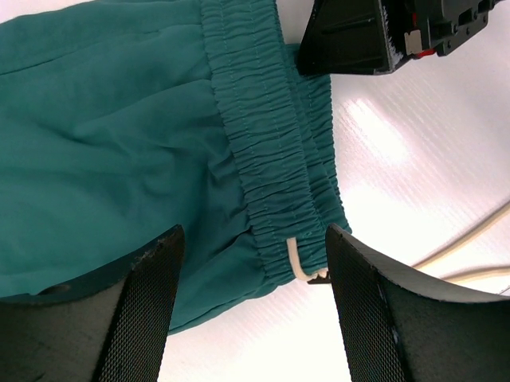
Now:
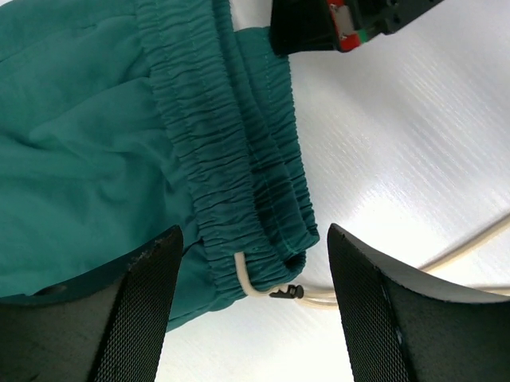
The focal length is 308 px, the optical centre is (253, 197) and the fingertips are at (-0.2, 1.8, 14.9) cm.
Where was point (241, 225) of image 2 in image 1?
[296, 212]
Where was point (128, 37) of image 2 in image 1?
[192, 43]
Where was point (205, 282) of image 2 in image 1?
[253, 269]
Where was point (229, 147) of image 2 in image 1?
[285, 144]
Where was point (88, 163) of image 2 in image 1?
[131, 159]
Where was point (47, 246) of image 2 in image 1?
[79, 240]
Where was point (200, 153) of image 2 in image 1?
[255, 149]
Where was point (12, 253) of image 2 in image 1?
[39, 249]
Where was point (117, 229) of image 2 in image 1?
[159, 221]
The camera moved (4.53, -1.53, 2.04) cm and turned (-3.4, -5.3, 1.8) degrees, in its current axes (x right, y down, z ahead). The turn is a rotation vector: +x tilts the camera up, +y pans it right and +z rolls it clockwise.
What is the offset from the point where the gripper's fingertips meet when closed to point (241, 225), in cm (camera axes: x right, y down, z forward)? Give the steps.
Same point in image 1: (296, 212)
Lens distortion: small
Corrected for the turn = (296, 212) rotated by (3.4, 5.3, -1.8) degrees = (326, 192)
Parallax in x = 326 − 241 = 85 px
Pixels from centre = 326 − 253 = 73 px
Depth = (focal length × move right − pixels from centre × move ahead) / parallax = (308 × 4.53 − 73 × 2.04) / 85 = (1395.24 − 148.92) / 85 = 1246.32 / 85 = 14.7 cm
Right of the camera = (x − centre x) × depth / focal length = (241 − 253) × 14.7 / 308 = -0.6 cm
Down from the camera = (y − centre y) × depth / focal length = (225 − 197) × 14.7 / 308 = 1.3 cm
From the fingertips = (right, down, depth) − fingertips = (-0.6, 1.3, 14.7) − (-0.2, 1.8, 14.9) = (-0.4, -0.5, -0.2) cm
Between the fingers? yes
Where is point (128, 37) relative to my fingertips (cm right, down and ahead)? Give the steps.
Same point in image 1: (192, 43)
Lens distortion: small
Corrected for the turn = (192, 43) rotated by (3.4, 5.3, -1.8) degrees = (215, 24)
Parallax in x = 215 − 128 = 87 px
Pixels from centre = 215 − 253 = -38 px
Depth = (focal length × move right − pixels from centre × move ahead) / parallax = (308 × 4.53 − (-38) × 2.04) / 87 = (1395.24 − (-77.52)) / 87 = 1472.76 / 87 = 16.9 cm
Right of the camera ≈ -7.0 cm
Down from the camera ≈ -8.9 cm
From the fingertips = (right, down, depth) − fingertips = (-7.0, -8.9, 16.9) − (-0.2, 1.8, 14.9) = (-6.8, -10.7, 2.0) cm
Between the fingers? no
